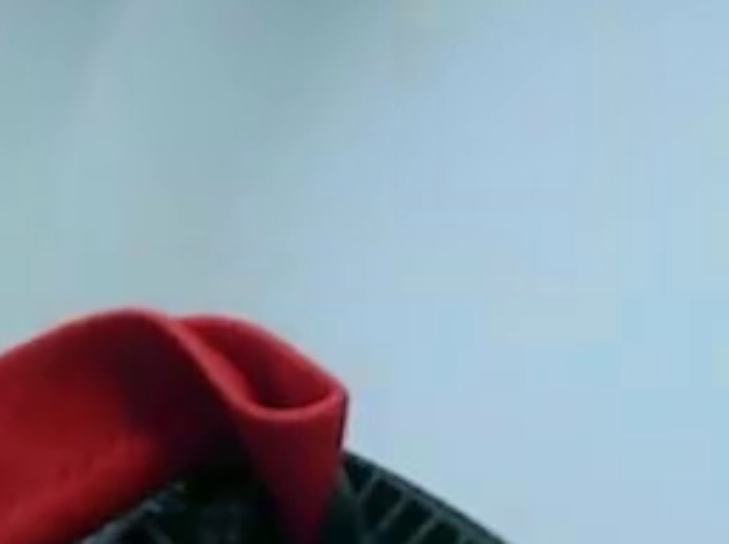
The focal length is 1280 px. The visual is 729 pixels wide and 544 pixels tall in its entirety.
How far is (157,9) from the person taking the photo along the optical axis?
5.400 feet

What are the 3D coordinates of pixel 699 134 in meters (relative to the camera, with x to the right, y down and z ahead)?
(0.224, -0.092, 0.857)

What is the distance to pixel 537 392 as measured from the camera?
2.948ft

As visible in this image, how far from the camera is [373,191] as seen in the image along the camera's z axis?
123.3 cm

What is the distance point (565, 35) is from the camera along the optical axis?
1.044m

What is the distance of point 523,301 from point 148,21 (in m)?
0.862

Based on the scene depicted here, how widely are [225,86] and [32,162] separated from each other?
270 mm

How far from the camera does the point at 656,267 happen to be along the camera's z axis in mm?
839

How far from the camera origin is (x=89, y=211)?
1603mm

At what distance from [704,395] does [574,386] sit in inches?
4.76

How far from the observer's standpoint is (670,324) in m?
0.808

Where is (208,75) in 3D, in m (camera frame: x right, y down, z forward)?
(-0.201, -0.254, 1.652)

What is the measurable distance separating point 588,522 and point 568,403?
0.298 feet

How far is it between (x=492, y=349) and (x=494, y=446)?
0.080 metres

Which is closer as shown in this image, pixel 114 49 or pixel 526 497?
pixel 526 497

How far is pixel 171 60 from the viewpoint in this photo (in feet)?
5.394

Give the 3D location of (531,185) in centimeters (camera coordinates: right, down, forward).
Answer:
(13.1, -6.8, 100.0)

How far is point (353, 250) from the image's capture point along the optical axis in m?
1.222

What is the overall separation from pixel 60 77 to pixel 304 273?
0.592 meters
